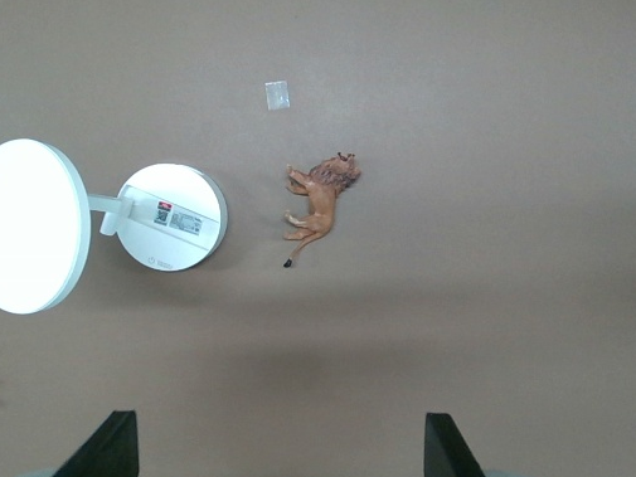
Compute the depth of pixel (321, 204) in camera coordinates. Answer: 538 mm.
How far off is pixel (294, 417) from whoever took this picture? Answer: 585 mm.
Distance between pixel (321, 204) and pixel (277, 292) please Answer: 117 mm.
Depth of pixel (304, 408) from the viewer? Answer: 584 mm.
distance from camera to pixel (136, 395)? Answer: 586 mm.
How far from the camera would you say pixel (455, 144) is? Answer: 548 mm.
how far away is pixel (277, 292) from the camera in this shot Answer: 569 mm.
